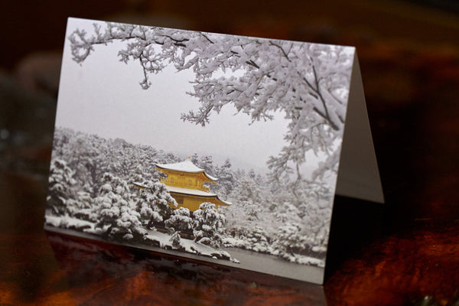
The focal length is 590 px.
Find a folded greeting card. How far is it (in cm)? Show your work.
Pixel: (208, 144)
Edges: (56, 124), (375, 167)
Apparent size = sqrt((375 - 56)^2 + (167 - 124)^2) = 322 px
Real size ≈ 17.5 cm
Distance from the camera = focal length * real size / apparent size = 590 * 17.5 / 322 = 32.1 cm
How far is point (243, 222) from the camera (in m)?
0.32
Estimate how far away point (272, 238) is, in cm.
31.0
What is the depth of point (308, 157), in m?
0.30
